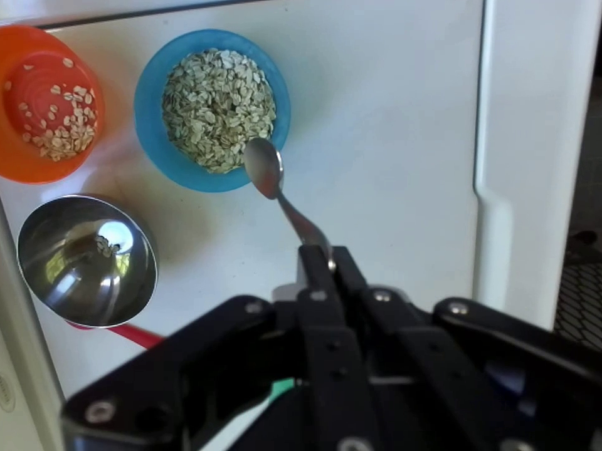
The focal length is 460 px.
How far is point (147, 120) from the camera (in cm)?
36.0
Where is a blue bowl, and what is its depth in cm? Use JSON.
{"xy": [174, 163], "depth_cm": 37.4}
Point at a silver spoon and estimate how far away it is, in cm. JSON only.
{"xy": [263, 158], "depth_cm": 27.6}
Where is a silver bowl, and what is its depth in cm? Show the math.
Location: (84, 246)
Edge pixels: (29, 216), (146, 304)
Span in pixels = sqrt((146 - 29)^2 + (304 - 216)^2) = 146 px
Physical span ≈ 11.9 cm
Depth = focal length * physical span / span in pixels = 460 * 11.9 / 146 = 37.5 cm
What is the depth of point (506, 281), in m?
0.43
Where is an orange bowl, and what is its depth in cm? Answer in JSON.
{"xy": [15, 61], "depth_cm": 37.9}
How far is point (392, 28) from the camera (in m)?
0.36
